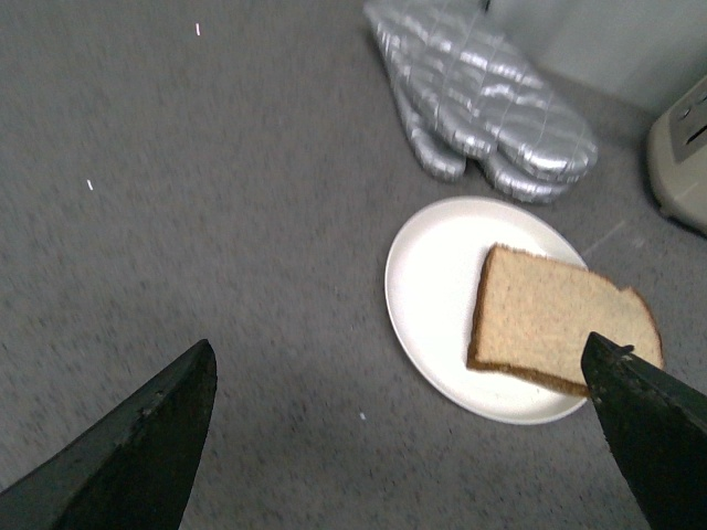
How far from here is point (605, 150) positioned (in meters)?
0.50

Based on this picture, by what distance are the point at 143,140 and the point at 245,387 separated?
8.91 inches

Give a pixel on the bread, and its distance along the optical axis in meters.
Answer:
(552, 320), 0.332 meters

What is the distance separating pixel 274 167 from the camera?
379mm

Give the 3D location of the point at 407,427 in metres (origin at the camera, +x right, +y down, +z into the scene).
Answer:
(0.036, 0.103, 0.291)

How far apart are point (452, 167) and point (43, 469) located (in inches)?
15.15

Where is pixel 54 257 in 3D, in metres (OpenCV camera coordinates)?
(-0.203, -0.009, 0.297)

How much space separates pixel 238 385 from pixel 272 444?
4.2cm

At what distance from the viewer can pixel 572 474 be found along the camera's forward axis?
299mm

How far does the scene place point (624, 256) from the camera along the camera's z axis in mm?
421

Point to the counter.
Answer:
(200,166)

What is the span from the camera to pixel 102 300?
28.9cm

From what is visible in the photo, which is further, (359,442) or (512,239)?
(512,239)

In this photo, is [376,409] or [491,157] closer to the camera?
[376,409]

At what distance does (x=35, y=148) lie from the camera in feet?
1.11

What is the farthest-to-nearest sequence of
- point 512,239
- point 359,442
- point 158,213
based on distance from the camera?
point 512,239 > point 158,213 > point 359,442

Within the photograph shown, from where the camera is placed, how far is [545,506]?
0.931 feet

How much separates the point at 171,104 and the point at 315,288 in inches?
8.63

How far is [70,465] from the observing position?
0.209 ft
